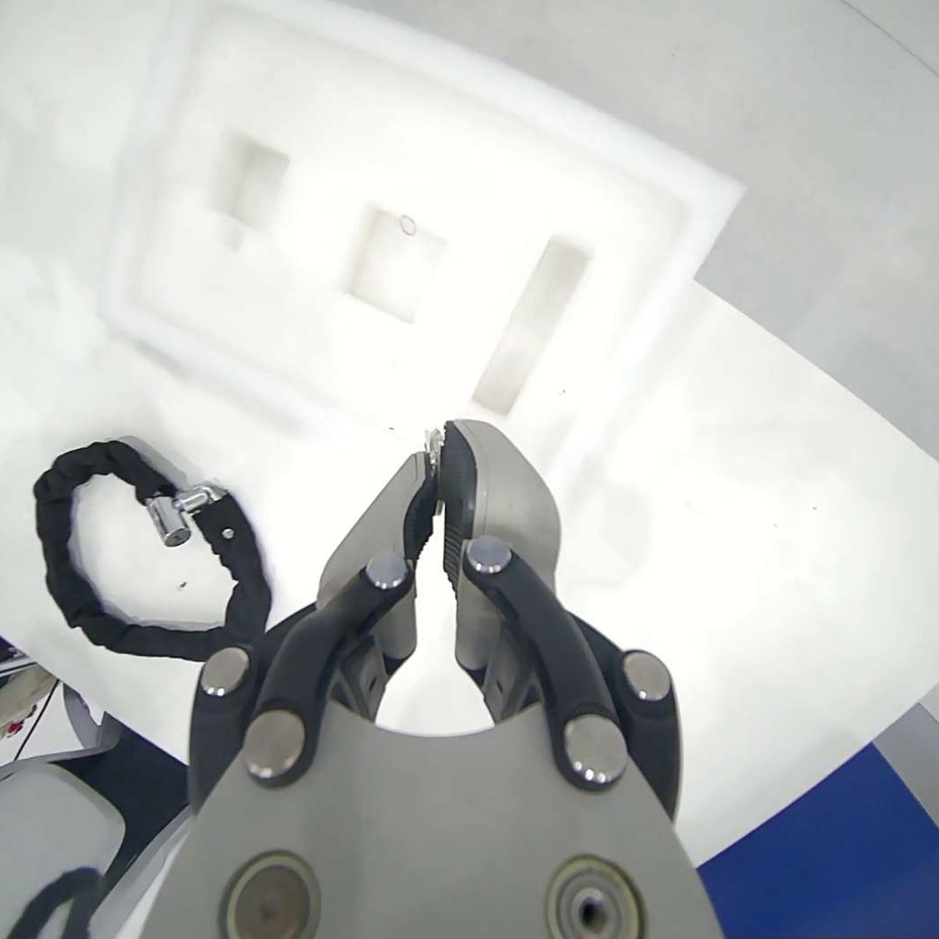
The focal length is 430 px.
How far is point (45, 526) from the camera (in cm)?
32.7
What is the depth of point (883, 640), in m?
0.276
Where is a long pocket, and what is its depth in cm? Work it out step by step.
Position in the image: (533, 328)
Edge pixels: (488, 408), (572, 245)
Span in pixels = sqrt((572 - 488)^2 + (408 - 245)^2) = 183 px
True span: about 9.6 cm
Distance from the camera = focal length * true span / span in pixels = 430 * 9.6 / 183 = 22.6 cm
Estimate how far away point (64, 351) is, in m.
0.308
